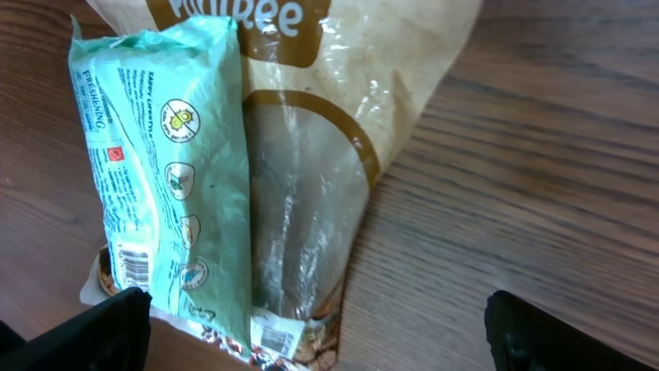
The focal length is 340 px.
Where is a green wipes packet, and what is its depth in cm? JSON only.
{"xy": [157, 78], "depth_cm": 10.0}
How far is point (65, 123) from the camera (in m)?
0.237
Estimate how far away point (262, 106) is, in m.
0.111
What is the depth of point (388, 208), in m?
0.143
